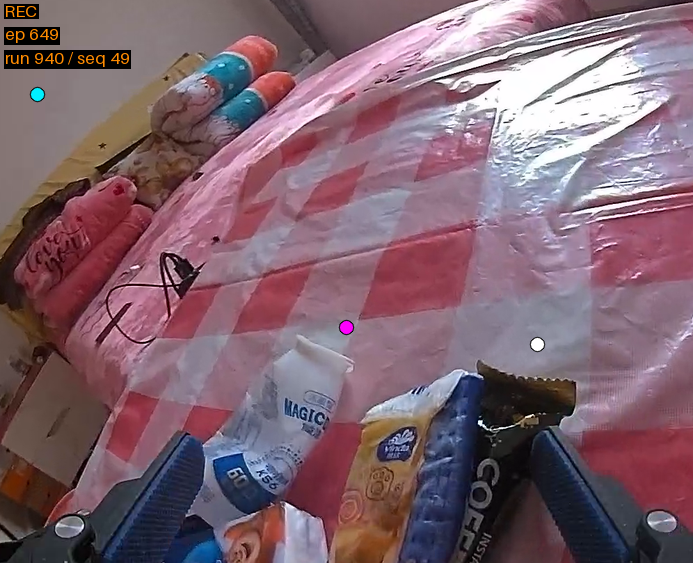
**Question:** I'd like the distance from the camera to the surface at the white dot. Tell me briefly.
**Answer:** 14.2 centimetres.

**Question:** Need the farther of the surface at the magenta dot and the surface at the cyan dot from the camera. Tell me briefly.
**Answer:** Looks like the surface at the cyan dot.

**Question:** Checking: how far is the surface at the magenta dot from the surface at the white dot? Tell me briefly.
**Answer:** Around 10.1 centimetres.

